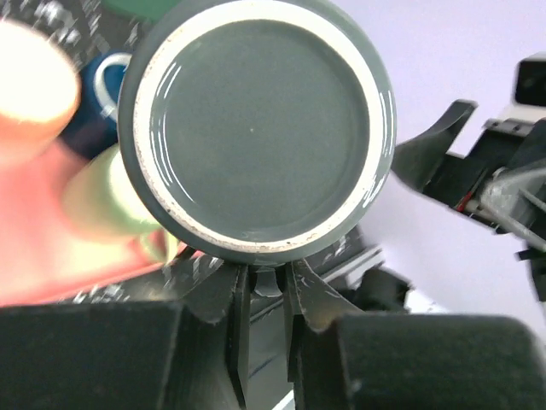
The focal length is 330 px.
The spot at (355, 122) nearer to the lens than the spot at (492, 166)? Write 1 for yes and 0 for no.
1
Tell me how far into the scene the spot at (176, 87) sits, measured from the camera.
8.8 centimetres
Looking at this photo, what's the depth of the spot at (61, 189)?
31.7 centimetres
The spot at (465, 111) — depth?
31.3 centimetres
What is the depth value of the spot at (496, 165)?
29.6 centimetres
